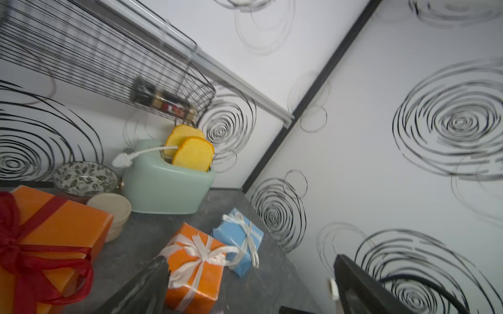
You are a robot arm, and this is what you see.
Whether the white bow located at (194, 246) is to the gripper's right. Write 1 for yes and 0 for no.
0
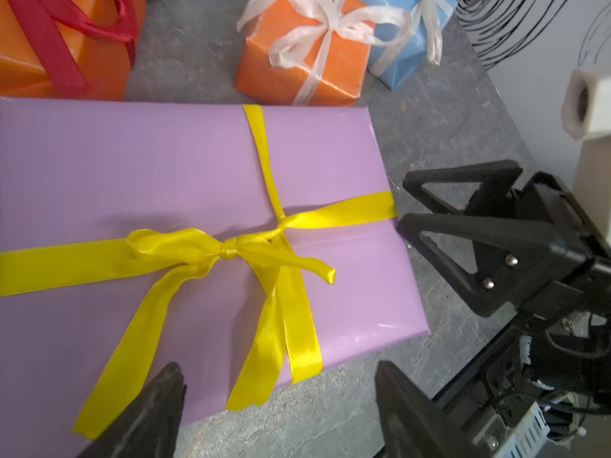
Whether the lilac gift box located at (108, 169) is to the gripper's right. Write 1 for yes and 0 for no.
0
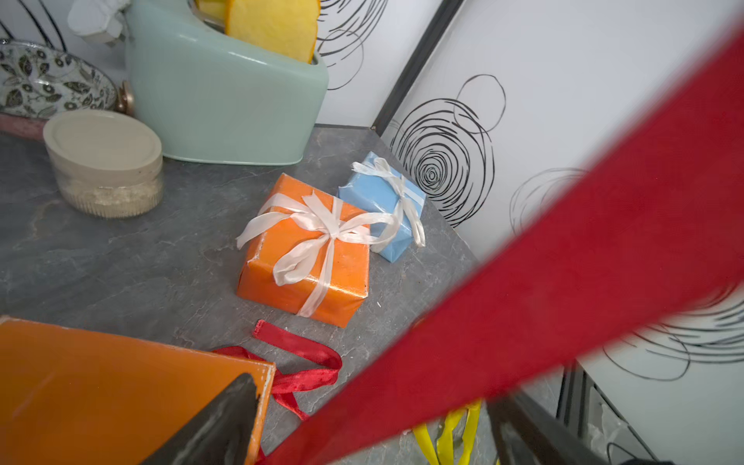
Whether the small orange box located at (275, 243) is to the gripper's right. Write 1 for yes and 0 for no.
0
